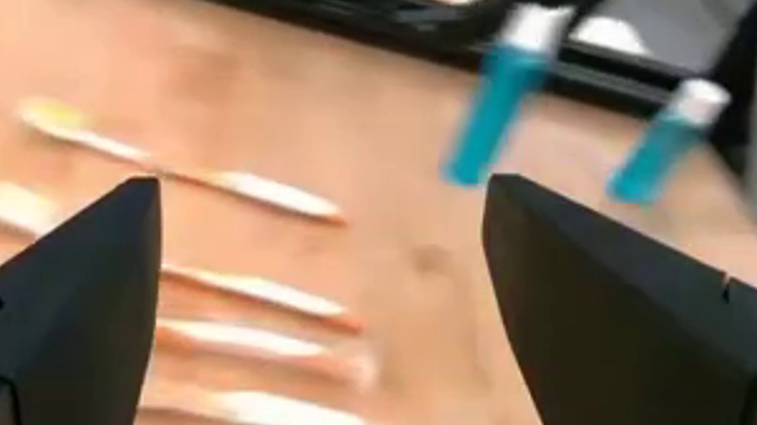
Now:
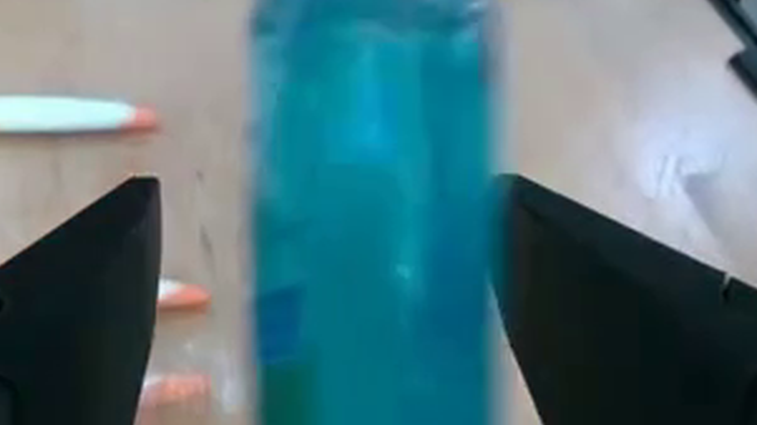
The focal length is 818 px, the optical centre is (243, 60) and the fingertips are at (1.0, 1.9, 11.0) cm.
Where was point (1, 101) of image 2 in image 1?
[249, 178]
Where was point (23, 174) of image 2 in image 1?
[256, 224]
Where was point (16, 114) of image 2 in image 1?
[257, 187]
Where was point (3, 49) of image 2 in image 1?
[256, 151]
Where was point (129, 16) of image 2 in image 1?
[339, 157]
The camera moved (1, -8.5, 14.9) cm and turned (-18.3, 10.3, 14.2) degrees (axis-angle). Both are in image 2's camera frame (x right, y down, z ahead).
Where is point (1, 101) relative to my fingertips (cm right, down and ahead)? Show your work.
Same point in image 1: (249, 178)
Lens distortion: small
Corrected for the turn = (249, 178) rotated by (18.3, -10.3, -14.2) degrees = (97, -70)
Disparity in y = -70 - 101 = -171 px
Pixels from centre = -70 - 60 = -130 px
Depth = (focal length · move down - pixels from centre · move ahead) / disparity = (818 · (-8.5) - (-130) · 14.9) / (-171) = (-6953 - (-1937)) / (-171) = -5016 / (-171) = 29.3 cm
Right of the camera = (x - centre x) · depth / focal length = (1 - 243) · 29.3 / 818 = -8.7 cm
Down from the camera = (y - centre y) · depth / focal length = (101 - 60) · 29.3 / 818 = 1.5 cm
From the fingertips = (right, down, depth) - fingertips = (-8.7, 1.5, 29.3) - (1.0, 1.9, 11.0) = (-9.7, -0.4, 18.3) cm
Between the fingers? no
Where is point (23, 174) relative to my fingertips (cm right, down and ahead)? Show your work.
Same point in image 1: (256, 224)
Lens distortion: small
Corrected for the turn = (256, 224) rotated by (18.3, -10.3, -14.2) degrees = (116, -27)
Disparity in y = -27 - 174 = -201 px
Pixels from centre = -27 - 60 = -87 px
Depth = (focal length · move down - pixels from centre · move ahead) / disparity = (818 · (-8.5) - (-87) · 14.9) / (-201) = (-6953 - (-1296.3)) / (-201) = -5656.7 / (-201) = 28.1 cm
Right of the camera = (x - centre x) · depth / focal length = (23 - 243) · 28.1 / 818 = -7.6 cm
Down from the camera = (y - centre y) · depth / focal length = (174 - 60) · 28.1 / 818 = 3.9 cm
From the fingertips = (right, down, depth) - fingertips = (-7.6, 3.9, 28.1) - (1.0, 1.9, 11.0) = (-8.6, 2.0, 17.1) cm
Between the fingers? no
